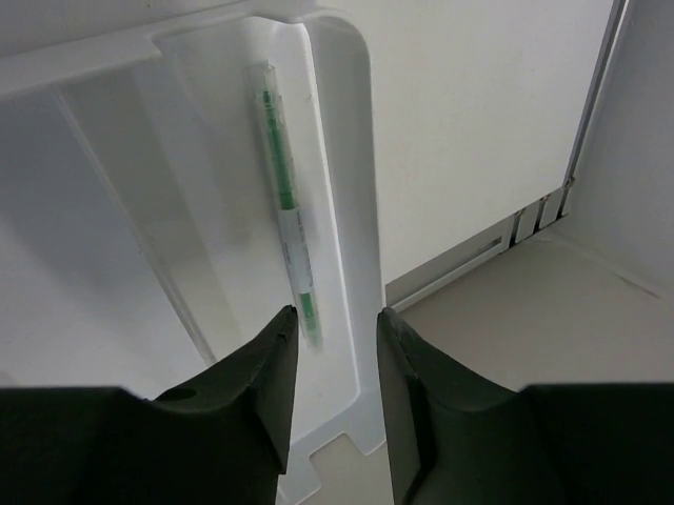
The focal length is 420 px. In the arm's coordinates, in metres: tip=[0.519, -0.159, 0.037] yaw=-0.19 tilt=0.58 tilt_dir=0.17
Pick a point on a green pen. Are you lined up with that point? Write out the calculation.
Green pen: pixel (268, 99)
Spot straight below the gripper: (278, 248)
Error right in the image ≈ 0.002 m
Error up in the image ≈ 0.064 m
Image right, in the arm's axes = (cos(yaw), sin(yaw)) = (cos(-0.19), sin(-0.19)) = (0.982, -0.189)
Image up, in the arm's axes = (-sin(yaw), cos(yaw)) = (0.189, 0.982)
Move = error right · image right + error up · image up = 0.002 · (0.982, -0.189) + 0.064 · (0.189, 0.982) = (0.014, 0.062) m
Goal = tip + move = (0.519, -0.159) + (0.014, 0.062) = (0.533, -0.097) m
Length of the move = √(0.014² + 0.062²) = 0.064 m
Lined up (within 0.02 m)? 0.064 ≥ 0.02, so no
